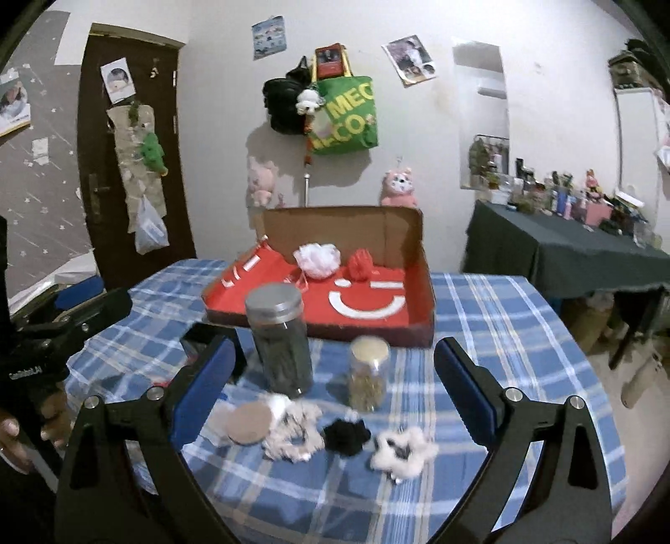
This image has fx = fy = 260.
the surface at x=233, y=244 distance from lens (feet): 5.4
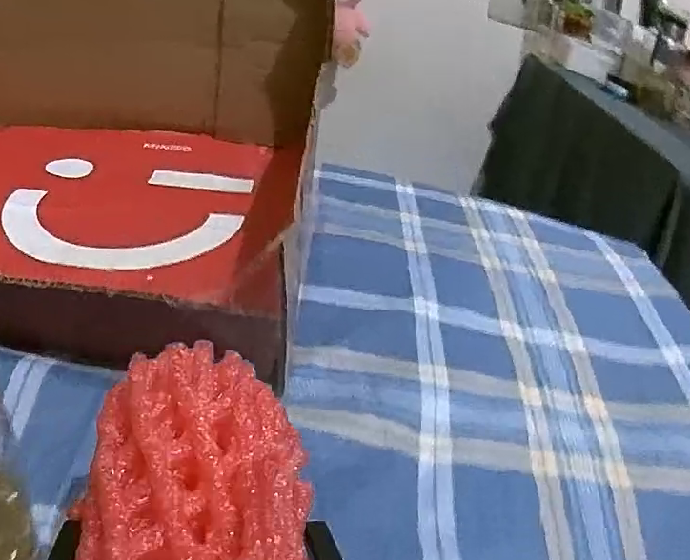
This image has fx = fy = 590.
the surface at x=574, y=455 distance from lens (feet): 0.7
